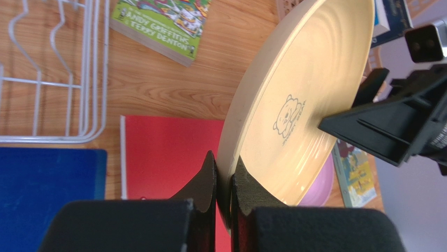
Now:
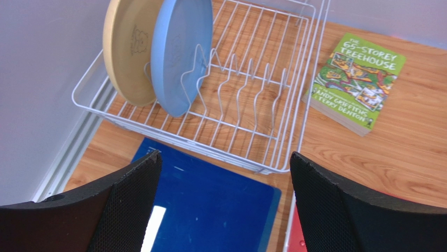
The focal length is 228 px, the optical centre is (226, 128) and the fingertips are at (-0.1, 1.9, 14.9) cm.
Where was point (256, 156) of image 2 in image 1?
[57, 115]
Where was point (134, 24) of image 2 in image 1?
out of view
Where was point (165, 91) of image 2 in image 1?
out of view
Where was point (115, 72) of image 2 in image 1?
out of view
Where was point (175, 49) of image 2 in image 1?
out of view
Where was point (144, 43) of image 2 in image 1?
out of view
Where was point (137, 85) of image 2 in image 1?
out of view
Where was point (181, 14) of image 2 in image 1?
out of view
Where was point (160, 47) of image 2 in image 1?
out of view
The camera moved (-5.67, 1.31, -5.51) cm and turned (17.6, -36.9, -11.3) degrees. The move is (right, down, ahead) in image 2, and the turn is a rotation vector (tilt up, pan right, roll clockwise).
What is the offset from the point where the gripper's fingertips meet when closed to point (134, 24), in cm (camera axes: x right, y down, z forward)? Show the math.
Match in image 1: out of view, so can't triangulate
Depth ≈ 30.5 cm
Right of the camera ≈ -12.5 cm
Down from the camera ≈ -14.0 cm
Offset = (right, down, depth) − fingertips = (-12.5, -14.0, 30.5) − (-0.1, 1.9, 14.9) = (-12.4, -15.9, 15.6) cm
Between the fingers? no
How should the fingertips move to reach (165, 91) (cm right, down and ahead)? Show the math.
Match in image 1: out of view, so can't triangulate
Depth ≈ 29.3 cm
Right of the camera = (x − centre x) × depth ÷ focal length = (165 − 226) × 29.3 ÷ 228 = -7.8 cm
Down from the camera = (y − centre y) × depth ÷ focal length = (91 − 128) × 29.3 ÷ 228 = -4.8 cm
Offset = (right, down, depth) − fingertips = (-7.8, -4.8, 29.3) − (-0.1, 1.9, 14.9) = (-7.7, -6.7, 14.4) cm
Between the fingers? no
